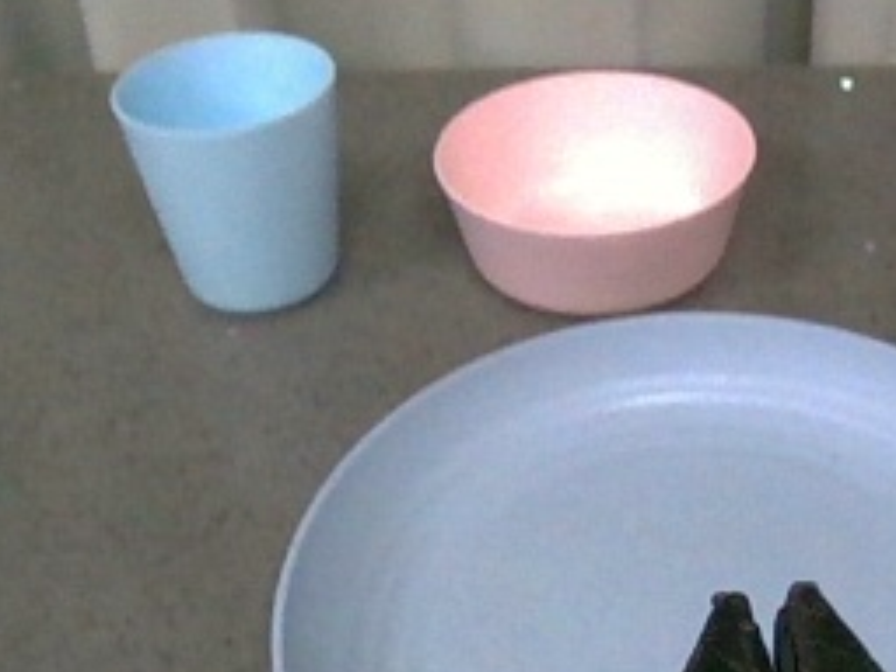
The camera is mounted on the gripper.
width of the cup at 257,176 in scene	6 centimetres.
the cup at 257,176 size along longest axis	10 centimetres.
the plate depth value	39 centimetres.
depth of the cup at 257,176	46 centimetres.
